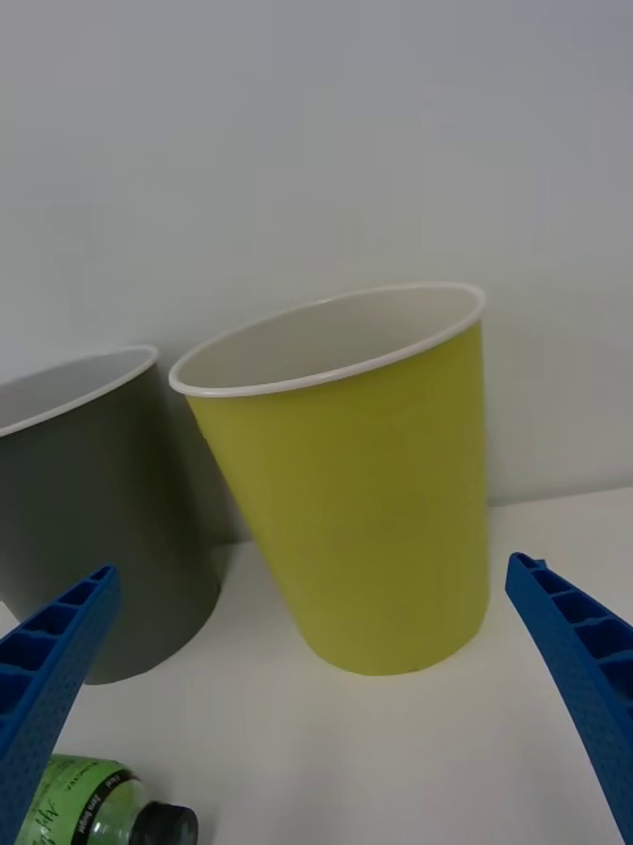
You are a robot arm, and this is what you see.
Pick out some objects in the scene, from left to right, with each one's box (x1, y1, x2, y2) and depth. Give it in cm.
dark gray bucket: [0, 346, 218, 683]; 34.6 cm
green bottle: [16, 755, 198, 845]; 26.1 cm
yellow-green bucket: [170, 283, 488, 675]; 26.3 cm

